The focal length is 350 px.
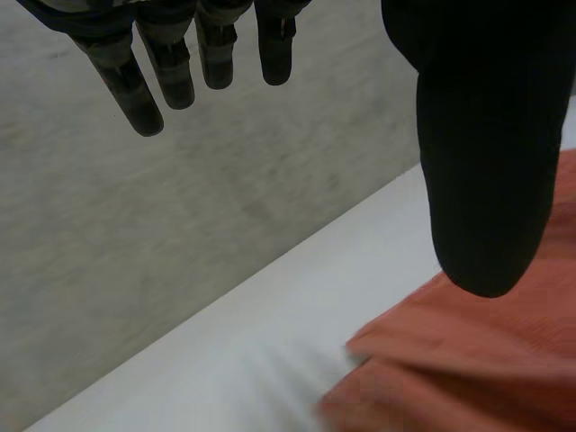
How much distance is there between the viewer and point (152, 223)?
0.619 m

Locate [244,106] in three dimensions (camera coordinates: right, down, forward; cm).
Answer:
(-8.6, -21.7, 68.0)

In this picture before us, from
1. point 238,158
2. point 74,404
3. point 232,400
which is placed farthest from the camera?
point 238,158

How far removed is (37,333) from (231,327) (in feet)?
1.063

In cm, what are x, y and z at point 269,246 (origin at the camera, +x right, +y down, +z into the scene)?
(-3.8, 5.4, 69.8)

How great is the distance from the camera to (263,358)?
15.13 inches

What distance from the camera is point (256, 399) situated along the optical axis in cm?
32.4

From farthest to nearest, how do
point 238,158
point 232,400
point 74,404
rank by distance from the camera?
point 238,158, point 74,404, point 232,400

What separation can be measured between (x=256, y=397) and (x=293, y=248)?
1.296 feet

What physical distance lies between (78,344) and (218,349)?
28.3 cm

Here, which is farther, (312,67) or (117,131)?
(312,67)

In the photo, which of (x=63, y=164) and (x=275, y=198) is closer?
(x=63, y=164)

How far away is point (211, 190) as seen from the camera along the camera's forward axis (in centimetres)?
65.7

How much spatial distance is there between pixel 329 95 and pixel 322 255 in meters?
0.359

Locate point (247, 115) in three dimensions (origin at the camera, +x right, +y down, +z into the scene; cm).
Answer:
(-7.9, -20.0, 68.2)

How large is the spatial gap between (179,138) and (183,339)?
13.67 inches

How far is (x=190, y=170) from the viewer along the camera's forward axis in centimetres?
64.3

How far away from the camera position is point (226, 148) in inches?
26.25

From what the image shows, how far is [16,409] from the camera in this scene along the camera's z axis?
0.545 metres

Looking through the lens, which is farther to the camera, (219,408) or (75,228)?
(75,228)

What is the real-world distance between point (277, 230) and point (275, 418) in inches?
17.27

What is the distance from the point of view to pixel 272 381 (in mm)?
339

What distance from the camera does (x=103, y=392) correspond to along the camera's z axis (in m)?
0.520
